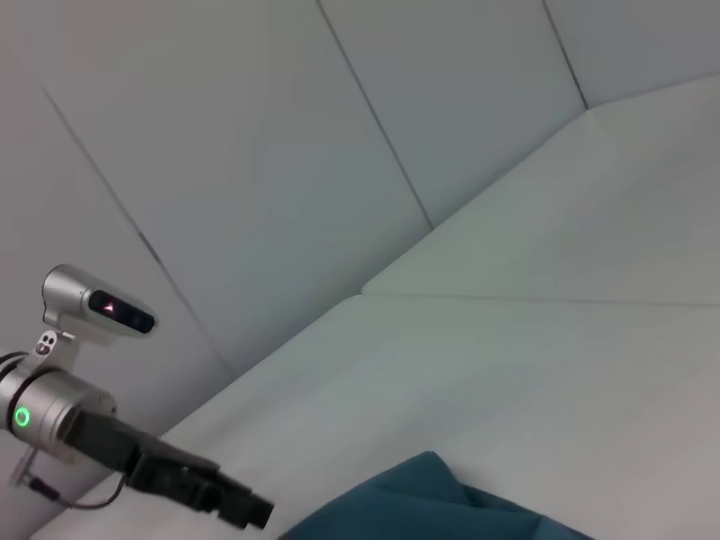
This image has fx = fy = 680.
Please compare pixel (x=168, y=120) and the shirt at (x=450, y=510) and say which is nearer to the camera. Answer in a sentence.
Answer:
The nearer to the camera, of pixel (x=168, y=120) and the shirt at (x=450, y=510), is the shirt at (x=450, y=510).
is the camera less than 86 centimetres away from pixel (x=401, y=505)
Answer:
Yes.
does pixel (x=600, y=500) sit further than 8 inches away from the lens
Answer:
Yes.
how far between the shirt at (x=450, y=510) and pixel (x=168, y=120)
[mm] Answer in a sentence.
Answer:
The actual distance between the shirt at (x=450, y=510) and pixel (x=168, y=120) is close to 655 millimetres.
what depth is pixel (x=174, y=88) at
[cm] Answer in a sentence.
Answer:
Pixel (x=174, y=88) appears at a camera distance of 89.6 centimetres.
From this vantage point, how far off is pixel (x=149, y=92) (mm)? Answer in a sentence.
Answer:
Pixel (x=149, y=92) sits 880 millimetres from the camera.
